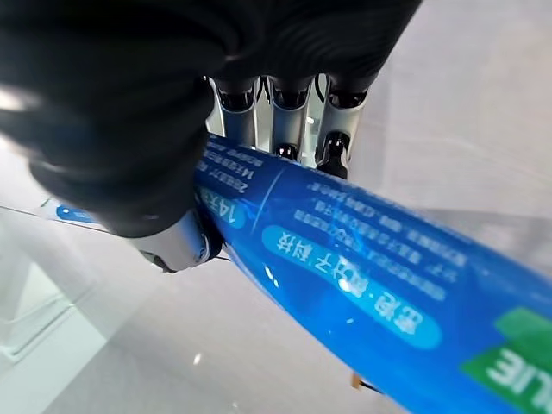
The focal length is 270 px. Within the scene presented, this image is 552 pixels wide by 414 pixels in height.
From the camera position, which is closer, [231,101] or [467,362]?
[467,362]

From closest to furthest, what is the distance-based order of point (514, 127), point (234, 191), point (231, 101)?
1. point (234, 191)
2. point (231, 101)
3. point (514, 127)

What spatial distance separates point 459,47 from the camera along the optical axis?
0.927ft

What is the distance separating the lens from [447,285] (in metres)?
0.06

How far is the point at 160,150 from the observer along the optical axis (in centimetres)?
6.9

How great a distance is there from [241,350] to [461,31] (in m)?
0.95

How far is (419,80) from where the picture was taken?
1.038 feet

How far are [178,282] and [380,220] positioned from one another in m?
0.85

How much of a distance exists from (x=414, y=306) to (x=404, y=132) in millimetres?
354

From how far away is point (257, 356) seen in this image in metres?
0.90

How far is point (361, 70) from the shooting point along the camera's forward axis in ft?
0.28

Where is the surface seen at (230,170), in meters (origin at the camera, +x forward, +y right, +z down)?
(0.099, -0.012, -0.018)

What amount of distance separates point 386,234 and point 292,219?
0.03 m

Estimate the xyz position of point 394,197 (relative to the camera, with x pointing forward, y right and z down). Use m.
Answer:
(0.410, 0.197, -0.034)

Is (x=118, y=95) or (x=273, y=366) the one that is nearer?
(x=118, y=95)

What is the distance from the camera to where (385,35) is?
0.228ft

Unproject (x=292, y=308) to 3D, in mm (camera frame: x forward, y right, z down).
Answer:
(78, 9, 26)

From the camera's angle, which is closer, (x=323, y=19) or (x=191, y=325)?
(x=323, y=19)

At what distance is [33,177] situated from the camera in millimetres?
69

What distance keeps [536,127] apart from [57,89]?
16.16 inches

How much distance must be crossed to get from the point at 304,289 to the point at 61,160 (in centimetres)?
6.8

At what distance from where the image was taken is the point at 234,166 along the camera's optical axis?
0.10 meters

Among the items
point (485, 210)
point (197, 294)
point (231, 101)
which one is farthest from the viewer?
point (197, 294)
